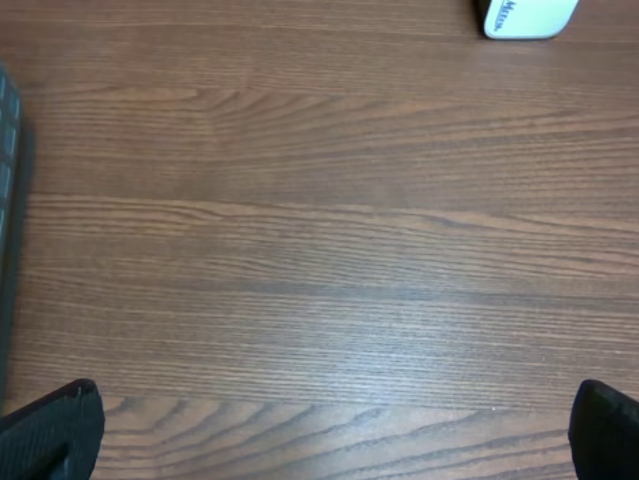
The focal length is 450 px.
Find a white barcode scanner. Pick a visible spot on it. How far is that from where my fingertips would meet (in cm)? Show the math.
Where the fingertips would meet: pixel (324, 405), depth ≈ 9.5 cm
White barcode scanner: pixel (517, 19), depth ≈ 45.1 cm
Ahead = object depth - fingertip depth = 45.1 - 9.5 = 35.6 cm
Right of the fingertips ≈ 19.4 cm
Down from the fingertips ≈ -26.7 cm
Distance = sqrt(ahead^2 + right^2 + down^2) = sqrt(35.6^2 + 19.4^2 + (-26.7)^2) = 48.5 cm
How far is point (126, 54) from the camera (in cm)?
44.7
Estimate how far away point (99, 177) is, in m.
0.389
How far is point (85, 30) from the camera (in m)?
0.457
